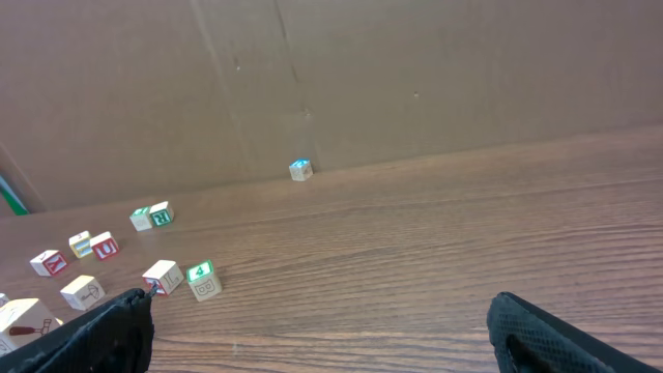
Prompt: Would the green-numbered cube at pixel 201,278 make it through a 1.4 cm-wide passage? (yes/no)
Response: no

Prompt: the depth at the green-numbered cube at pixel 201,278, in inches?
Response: about 15.0 in

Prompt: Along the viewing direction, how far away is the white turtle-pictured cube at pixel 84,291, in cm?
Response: about 42.3 cm

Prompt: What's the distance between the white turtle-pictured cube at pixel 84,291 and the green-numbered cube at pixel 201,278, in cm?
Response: about 17.3 cm

